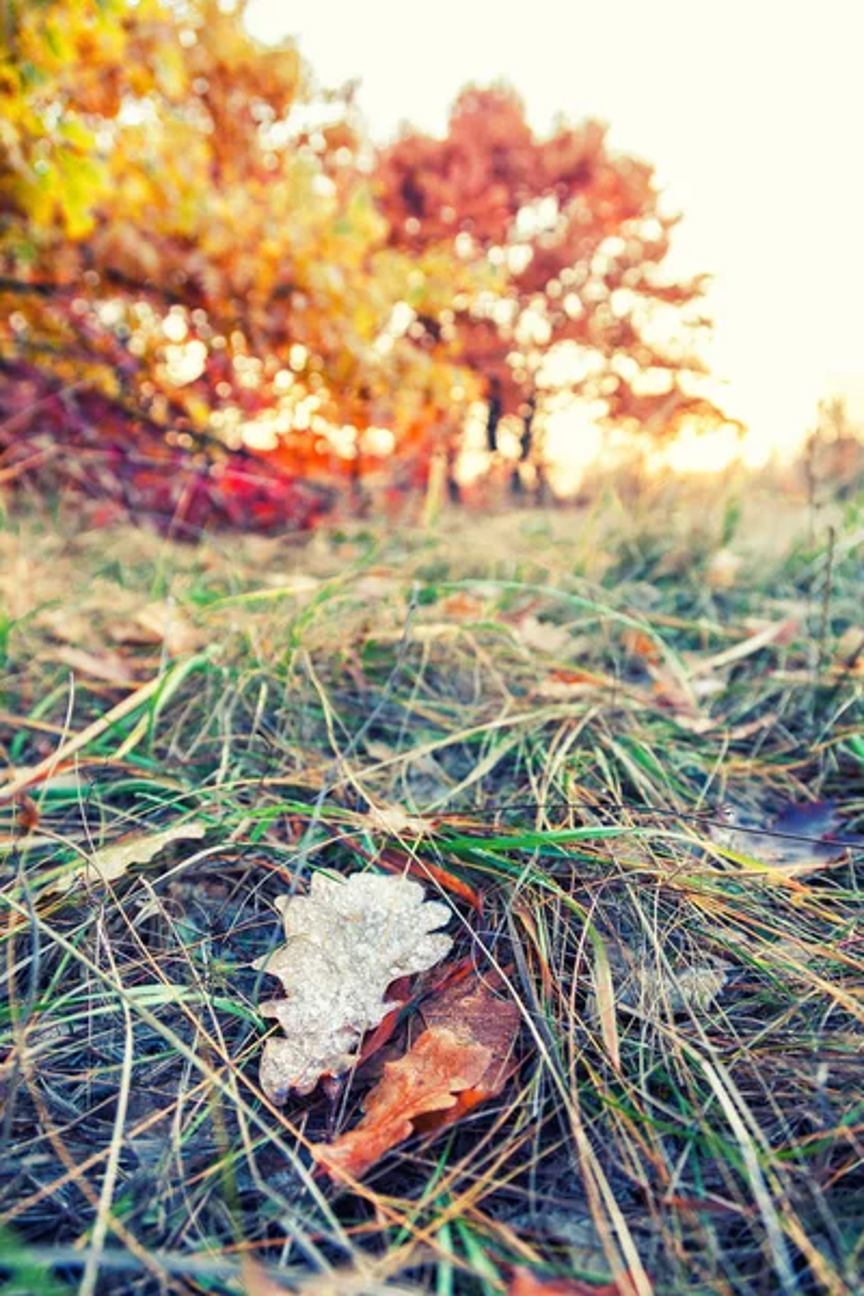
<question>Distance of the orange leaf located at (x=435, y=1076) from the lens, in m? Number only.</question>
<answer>0.284</answer>
